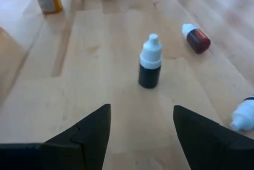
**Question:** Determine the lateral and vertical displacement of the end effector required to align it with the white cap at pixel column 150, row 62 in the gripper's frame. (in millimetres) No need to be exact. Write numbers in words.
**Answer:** seven millimetres to the right and twenty-eight millimetres up

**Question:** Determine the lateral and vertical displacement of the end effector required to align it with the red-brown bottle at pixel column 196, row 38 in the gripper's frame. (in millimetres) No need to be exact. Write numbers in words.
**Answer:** sixty-four millimetres to the right and forty-three millimetres up

